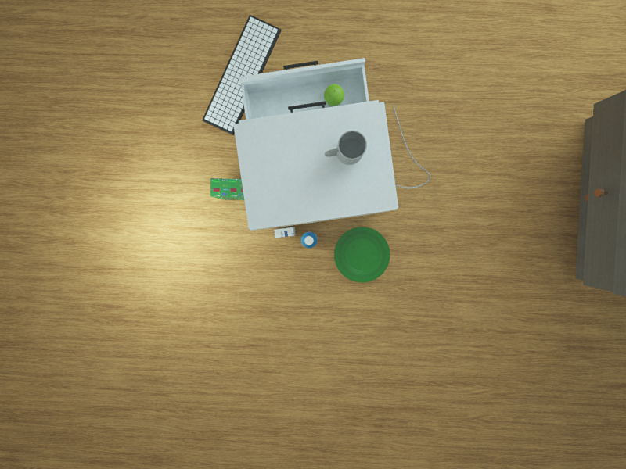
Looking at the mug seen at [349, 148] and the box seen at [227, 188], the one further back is the box.
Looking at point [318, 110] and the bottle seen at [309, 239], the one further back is the bottle seen at [309, 239].
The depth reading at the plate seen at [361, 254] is 127 centimetres.
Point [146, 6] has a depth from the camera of 126 centimetres.
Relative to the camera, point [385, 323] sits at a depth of 128 centimetres.
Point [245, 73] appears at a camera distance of 124 centimetres.
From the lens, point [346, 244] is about 126 centimetres away.
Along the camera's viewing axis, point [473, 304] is 127 centimetres out.
